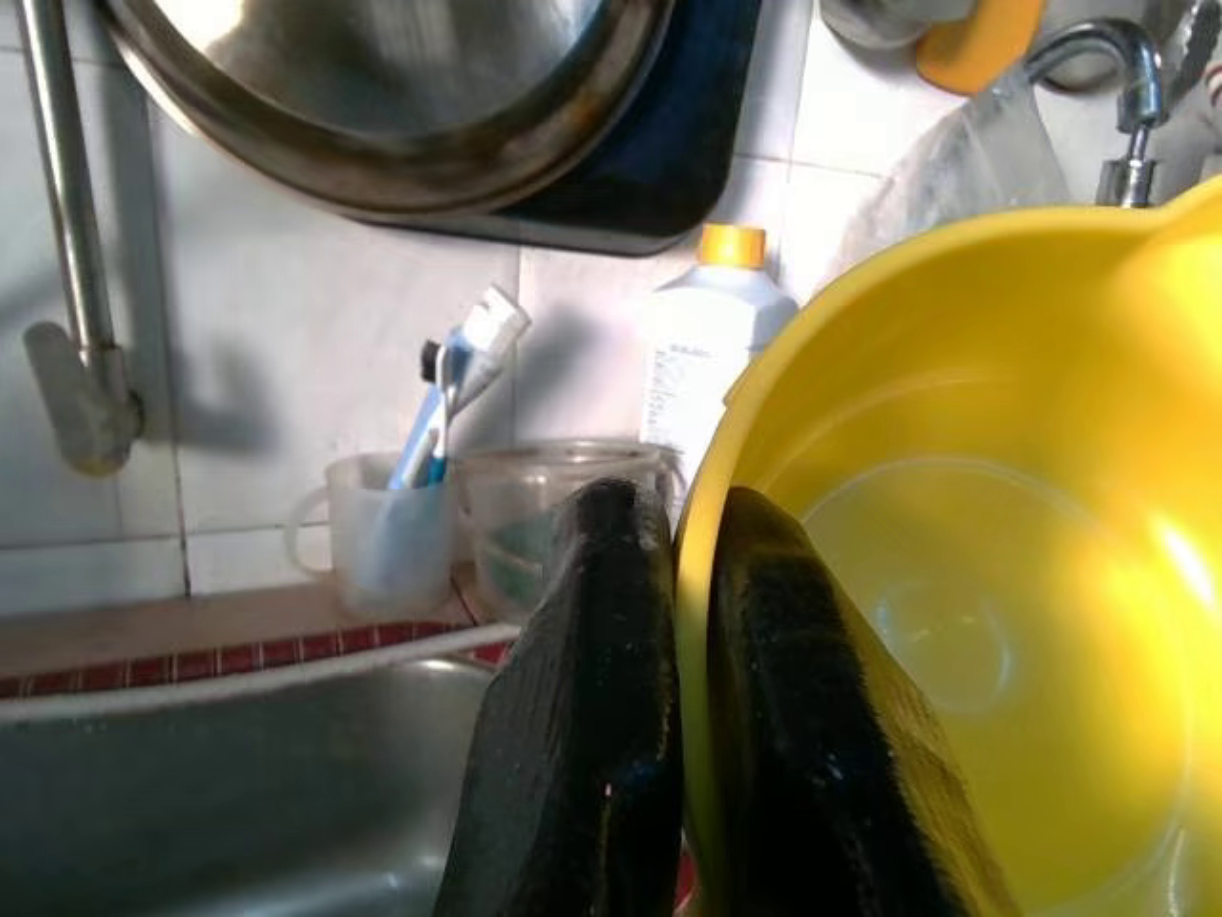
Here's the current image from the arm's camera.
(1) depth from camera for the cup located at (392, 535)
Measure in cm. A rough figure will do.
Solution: 42 cm
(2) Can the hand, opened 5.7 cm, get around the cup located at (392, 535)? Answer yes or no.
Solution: no
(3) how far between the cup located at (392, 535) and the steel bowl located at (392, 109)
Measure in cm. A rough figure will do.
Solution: 21 cm
